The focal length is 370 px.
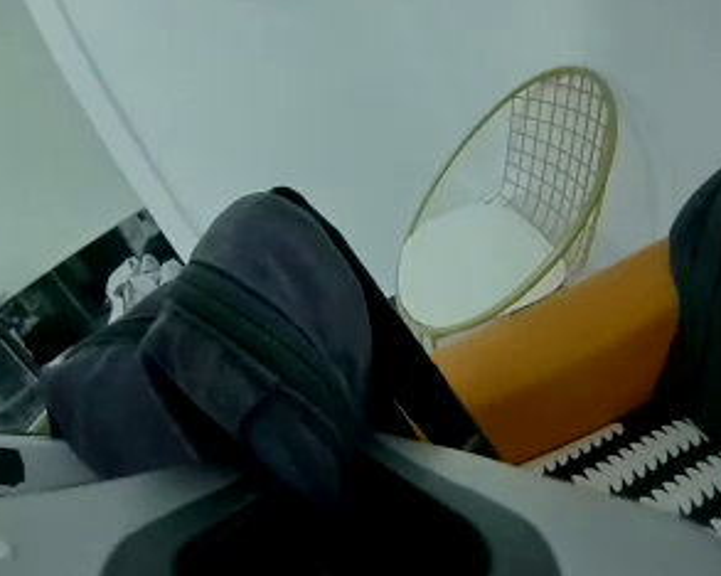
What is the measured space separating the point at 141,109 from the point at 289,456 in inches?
49.41

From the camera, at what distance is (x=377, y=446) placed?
0.309 ft

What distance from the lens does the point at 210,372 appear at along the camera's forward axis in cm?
8.4

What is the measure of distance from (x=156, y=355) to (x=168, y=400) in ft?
0.040

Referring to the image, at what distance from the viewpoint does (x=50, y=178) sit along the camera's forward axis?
1.208 metres

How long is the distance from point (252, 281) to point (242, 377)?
24 millimetres

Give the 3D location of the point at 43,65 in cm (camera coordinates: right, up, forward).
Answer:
(-119.8, 81.7, 98.8)

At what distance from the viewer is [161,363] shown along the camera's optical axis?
0.085 meters

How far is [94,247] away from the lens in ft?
4.563

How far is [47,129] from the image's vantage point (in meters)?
1.111

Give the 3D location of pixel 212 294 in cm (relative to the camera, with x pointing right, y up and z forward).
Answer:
(-3.6, -0.2, 8.8)

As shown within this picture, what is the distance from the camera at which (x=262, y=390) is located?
8.4 centimetres

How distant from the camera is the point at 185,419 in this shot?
0.089m

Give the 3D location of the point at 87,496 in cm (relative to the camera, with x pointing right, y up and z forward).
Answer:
(-5.7, -4.6, 6.4)

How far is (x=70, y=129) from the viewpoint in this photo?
112.4cm
